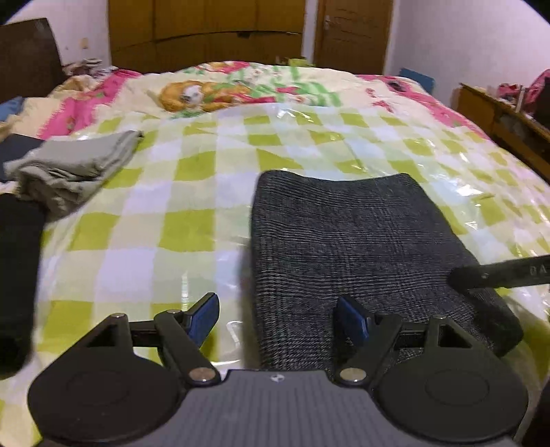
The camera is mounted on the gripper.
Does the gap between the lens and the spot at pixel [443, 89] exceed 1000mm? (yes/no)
yes

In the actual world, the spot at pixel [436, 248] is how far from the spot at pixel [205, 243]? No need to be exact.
208mm

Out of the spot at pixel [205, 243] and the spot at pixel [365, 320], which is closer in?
the spot at pixel [365, 320]

